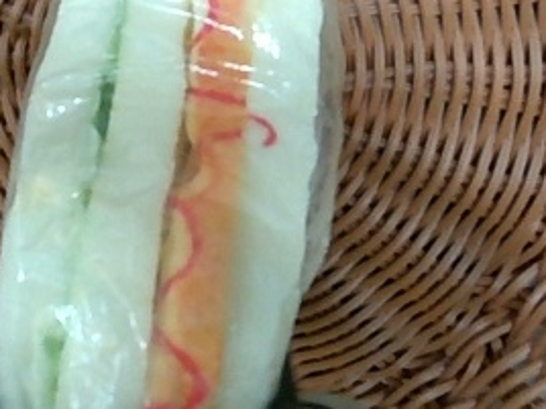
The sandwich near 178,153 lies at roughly 12.4 cm from the camera.
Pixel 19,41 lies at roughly 21.0 cm from the camera.
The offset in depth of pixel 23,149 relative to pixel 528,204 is -9.1 cm.
